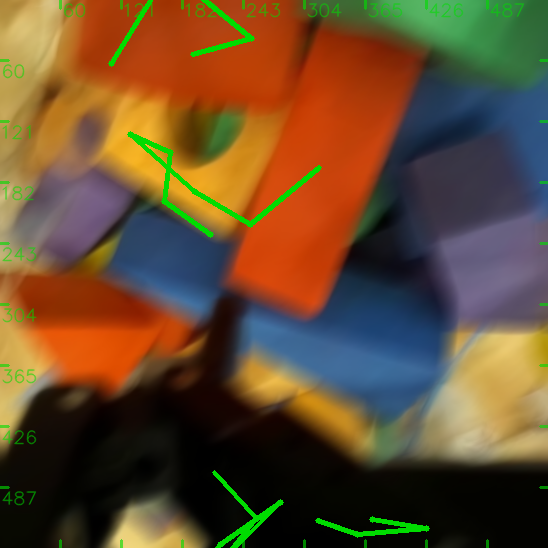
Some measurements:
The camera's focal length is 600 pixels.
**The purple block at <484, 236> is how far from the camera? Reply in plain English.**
Maybe 0.203 m.

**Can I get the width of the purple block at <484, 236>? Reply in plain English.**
0.038 m, roughly.

